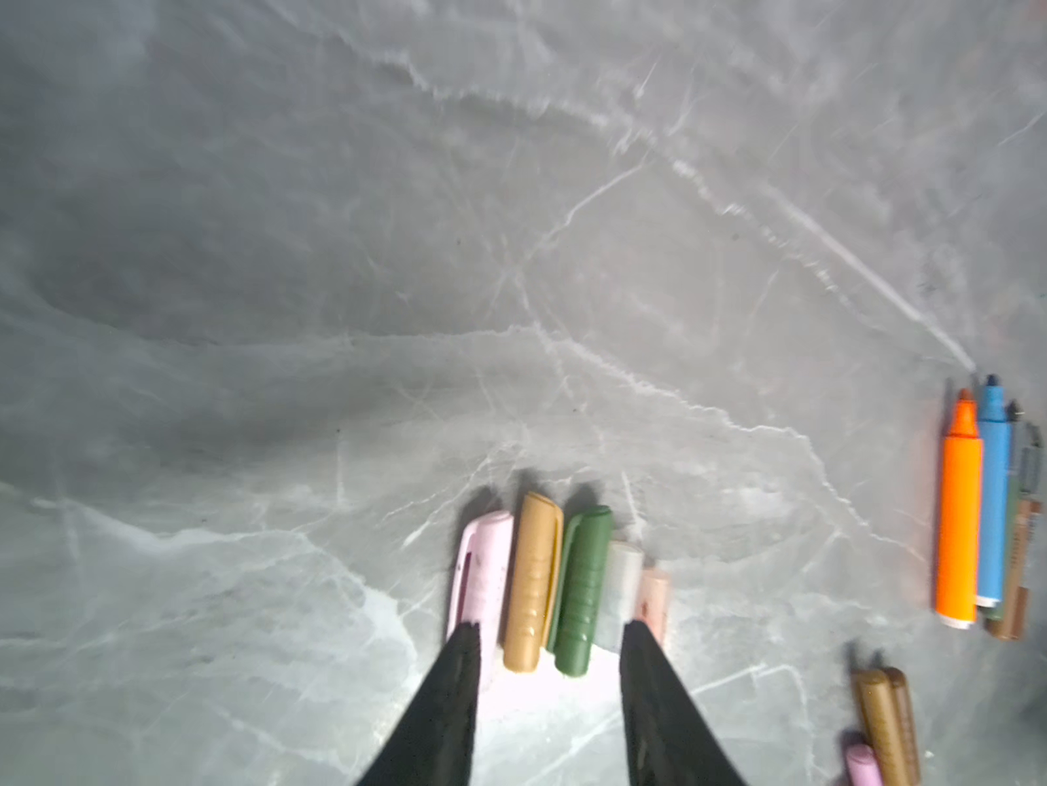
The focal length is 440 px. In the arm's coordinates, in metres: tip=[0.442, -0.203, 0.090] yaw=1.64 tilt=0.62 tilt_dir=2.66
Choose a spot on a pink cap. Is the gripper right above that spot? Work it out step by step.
Pink cap: at (860, 757)
Going straight down, the gripper lands at: (489, 567)
Offset right in the picture ≈ 0.193 m
Offset up in the picture ≈ -0.113 m
Picture right, in the arm's axes = (cos(yaw), sin(yaw)) = (cos(1.64), sin(1.64)) = (-0.069, 0.998)
Picture up, in the arm's axes = (-sin(yaw), cos(yaw)) = (-0.998, -0.069)
Move = offset right × picture right + offset up × picture up = 0.193 × (-0.069, 0.998) + (-0.113) × (-0.998, -0.069) = (0.099, 0.200) m
Target = tip + move = (0.442, -0.203) + (0.099, 0.200) = (0.541, -0.003) m
Length of the move = √(0.099² + 0.200²) = 0.223 m
Lined up (within 0.02 m)? 0.223 ≥ 0.02, so no
